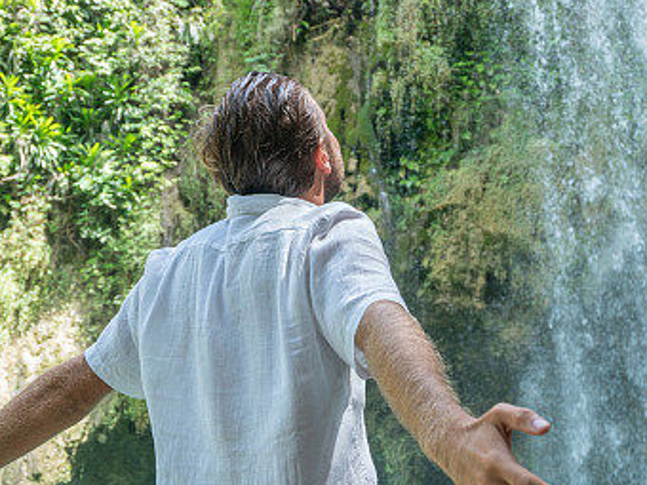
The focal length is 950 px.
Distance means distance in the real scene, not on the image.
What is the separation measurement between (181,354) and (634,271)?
19.4 ft

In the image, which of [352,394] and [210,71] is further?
[210,71]

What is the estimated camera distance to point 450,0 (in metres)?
7.68

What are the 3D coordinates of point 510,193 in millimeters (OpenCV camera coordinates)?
(1408, -372, 7030)

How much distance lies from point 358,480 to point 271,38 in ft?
23.5

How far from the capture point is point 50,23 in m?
8.70

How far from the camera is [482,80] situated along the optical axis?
24.5ft

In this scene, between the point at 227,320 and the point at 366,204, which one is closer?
the point at 227,320

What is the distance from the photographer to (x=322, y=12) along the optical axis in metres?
8.25

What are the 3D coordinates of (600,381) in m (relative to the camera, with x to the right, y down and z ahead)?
(1.99, 1.00, 6.68)

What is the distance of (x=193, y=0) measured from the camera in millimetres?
9027

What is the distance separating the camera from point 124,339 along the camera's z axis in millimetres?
1460

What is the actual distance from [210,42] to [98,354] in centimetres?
749

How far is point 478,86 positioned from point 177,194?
2.61 m

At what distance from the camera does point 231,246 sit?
4.34 feet

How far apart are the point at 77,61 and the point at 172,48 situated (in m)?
0.81

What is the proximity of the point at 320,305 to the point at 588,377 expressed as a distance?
233 inches

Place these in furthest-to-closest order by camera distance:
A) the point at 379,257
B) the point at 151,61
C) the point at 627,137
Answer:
the point at 151,61 > the point at 627,137 > the point at 379,257

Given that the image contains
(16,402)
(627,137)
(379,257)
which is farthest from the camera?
(627,137)

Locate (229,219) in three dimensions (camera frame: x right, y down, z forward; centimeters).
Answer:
(-13, -3, 137)

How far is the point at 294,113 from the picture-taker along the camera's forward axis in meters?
1.38

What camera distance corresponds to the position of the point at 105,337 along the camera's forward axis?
58.0 inches

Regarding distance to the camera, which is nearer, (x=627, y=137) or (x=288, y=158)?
(x=288, y=158)
